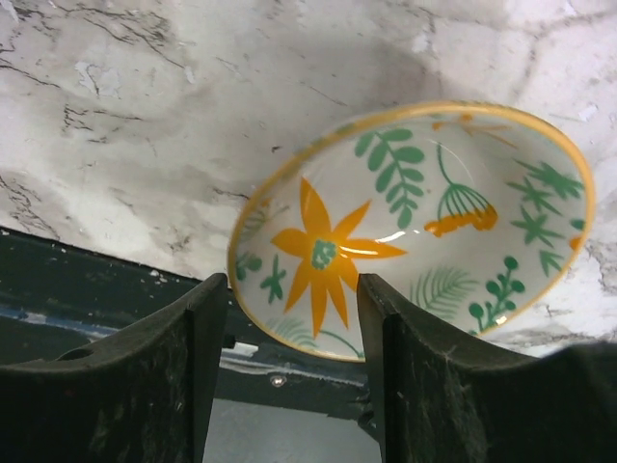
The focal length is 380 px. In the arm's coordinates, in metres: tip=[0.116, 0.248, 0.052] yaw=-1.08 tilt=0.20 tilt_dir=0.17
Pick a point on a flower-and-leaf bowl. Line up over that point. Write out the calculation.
Flower-and-leaf bowl: at (415, 221)
Spot straight below the gripper: (291, 255)
Gap right in the picture ≈ 0.058 m
Gap up in the picture ≈ 0.002 m
Picture right, in the arm's axes = (cos(yaw), sin(yaw)) = (cos(-1.08), sin(-1.08)) = (0.471, -0.882)
Picture up, in the arm's axes = (-sin(yaw), cos(yaw)) = (0.882, 0.471)
Move = gap right * picture right + gap up * picture up = 0.058 * (0.471, -0.882) + 0.002 * (0.882, 0.471) = (0.029, -0.050) m
New position = tip + move = (0.116, 0.248) + (0.029, -0.050) = (0.145, 0.198) m
Length of the move = sqrt(0.029^2 + (-0.050)^2) = 0.058 m
Lined up before moving (within 0.02 m)? 0.058 >= 0.02, so no
